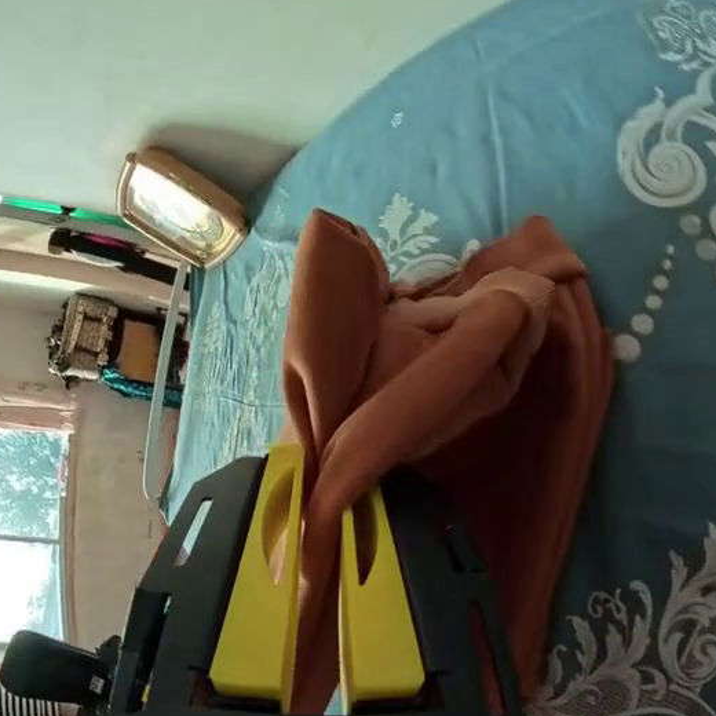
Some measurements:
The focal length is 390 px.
<question>depth from camera for pixel (116, 612)
In m, please.</question>
<answer>2.67 m.</answer>
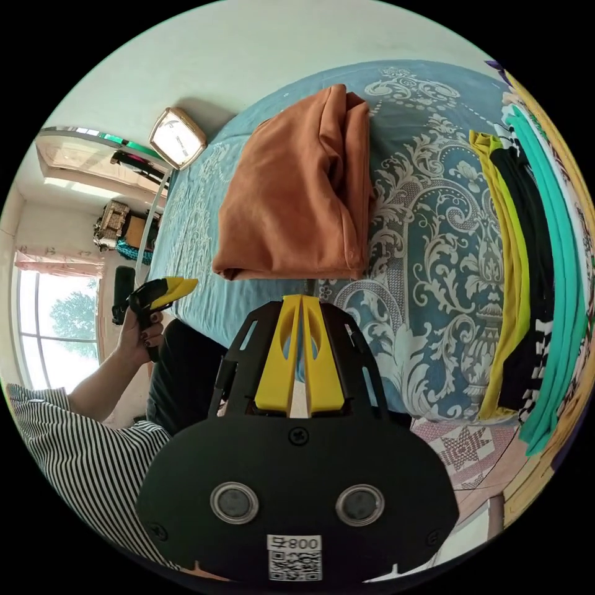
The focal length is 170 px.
<question>depth from camera for pixel (209, 163)
In m, please.</question>
<answer>0.59 m.</answer>
